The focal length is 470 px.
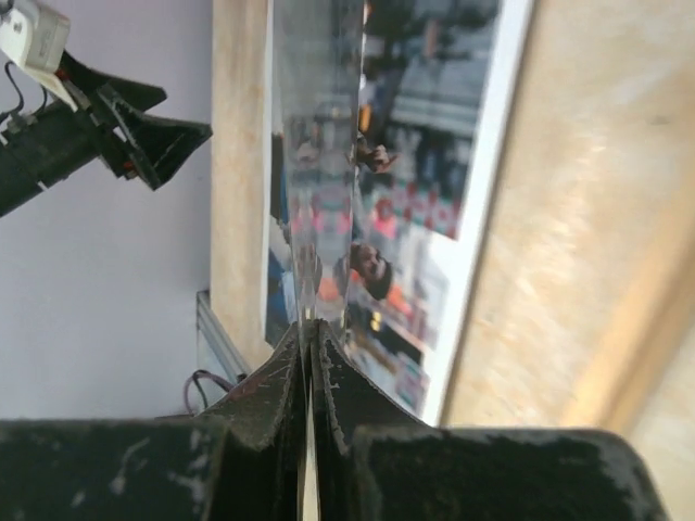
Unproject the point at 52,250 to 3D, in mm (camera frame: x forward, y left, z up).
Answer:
(655, 428, 15)

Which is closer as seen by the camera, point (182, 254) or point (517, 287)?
point (517, 287)

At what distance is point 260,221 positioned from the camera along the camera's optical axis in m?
0.552

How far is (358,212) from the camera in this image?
14.97 inches

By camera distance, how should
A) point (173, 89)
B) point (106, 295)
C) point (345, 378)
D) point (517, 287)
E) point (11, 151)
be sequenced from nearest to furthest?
point (345, 378)
point (517, 287)
point (11, 151)
point (173, 89)
point (106, 295)

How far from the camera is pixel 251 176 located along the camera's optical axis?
55.4 cm

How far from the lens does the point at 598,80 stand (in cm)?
21.6

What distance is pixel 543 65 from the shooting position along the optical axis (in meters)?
0.236

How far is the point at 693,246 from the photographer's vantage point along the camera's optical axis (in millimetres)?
196

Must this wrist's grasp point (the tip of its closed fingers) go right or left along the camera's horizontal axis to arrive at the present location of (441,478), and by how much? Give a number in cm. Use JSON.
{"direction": "right", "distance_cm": 1.8}

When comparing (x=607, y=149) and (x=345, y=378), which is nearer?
(x=345, y=378)

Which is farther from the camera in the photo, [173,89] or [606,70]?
[173,89]

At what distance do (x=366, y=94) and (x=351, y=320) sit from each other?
0.187m

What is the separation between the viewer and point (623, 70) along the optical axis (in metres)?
0.207

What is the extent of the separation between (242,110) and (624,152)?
434mm

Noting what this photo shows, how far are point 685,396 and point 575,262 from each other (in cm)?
7.3

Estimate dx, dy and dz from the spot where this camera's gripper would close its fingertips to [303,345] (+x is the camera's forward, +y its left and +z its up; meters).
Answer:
(-0.033, -0.001, 0.000)

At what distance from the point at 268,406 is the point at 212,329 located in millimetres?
743

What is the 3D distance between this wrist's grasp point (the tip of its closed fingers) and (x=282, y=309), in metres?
0.386

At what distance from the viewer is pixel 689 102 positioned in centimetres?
19.0

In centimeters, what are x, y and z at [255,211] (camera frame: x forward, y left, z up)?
(55.6, 11.0, 5.9)

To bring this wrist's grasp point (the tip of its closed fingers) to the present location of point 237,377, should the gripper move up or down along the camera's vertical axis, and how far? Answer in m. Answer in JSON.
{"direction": "down", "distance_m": 0.154}

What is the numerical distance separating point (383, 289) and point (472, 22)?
191 mm

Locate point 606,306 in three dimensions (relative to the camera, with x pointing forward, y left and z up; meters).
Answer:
(0.228, -0.123, -0.022)

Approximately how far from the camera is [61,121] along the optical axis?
37.3 centimetres

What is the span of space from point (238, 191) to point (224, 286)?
6.63 inches

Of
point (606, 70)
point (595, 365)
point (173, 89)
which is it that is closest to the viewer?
point (606, 70)
